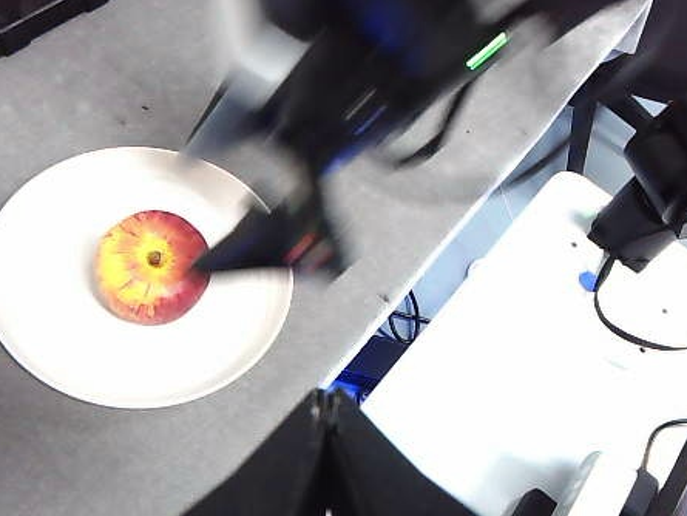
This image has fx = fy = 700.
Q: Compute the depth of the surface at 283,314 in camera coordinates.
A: ~48.3 cm
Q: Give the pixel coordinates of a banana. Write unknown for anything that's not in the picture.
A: unknown
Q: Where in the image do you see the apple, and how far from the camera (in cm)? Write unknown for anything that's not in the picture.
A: 150,263, 43.0 cm
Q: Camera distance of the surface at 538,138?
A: ~66.6 cm
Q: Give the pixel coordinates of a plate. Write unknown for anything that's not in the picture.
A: 54,325
